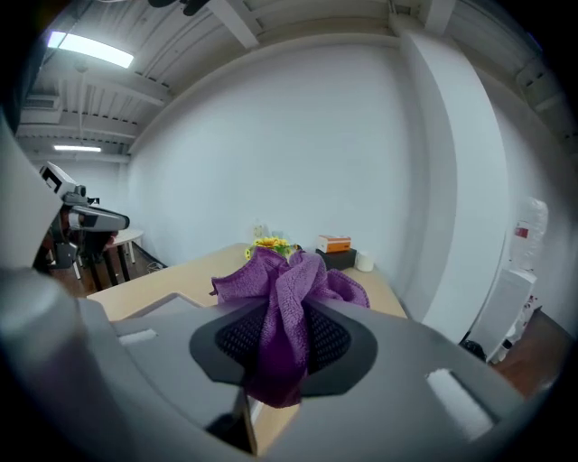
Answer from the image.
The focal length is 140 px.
distance camera to the spot at x=337, y=244 (mm) = 631
distance camera to the spot at x=408, y=226 (mm) = 662
distance camera to the spot at x=379, y=222 (mm) = 723
